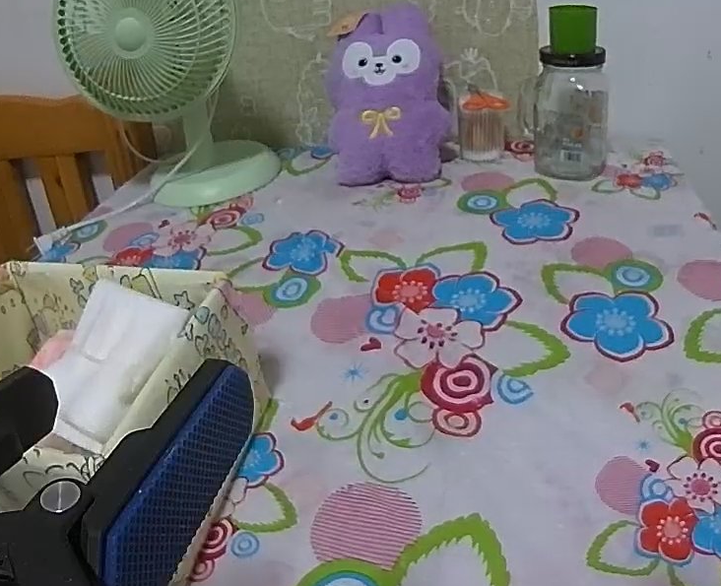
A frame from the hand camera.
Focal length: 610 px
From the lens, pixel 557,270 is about 490 mm away.
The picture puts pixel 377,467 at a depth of 349 mm.
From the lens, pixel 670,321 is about 409 mm away.
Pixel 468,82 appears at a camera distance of 749 mm.
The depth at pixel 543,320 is 437 mm.
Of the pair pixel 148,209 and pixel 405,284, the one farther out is pixel 148,209.
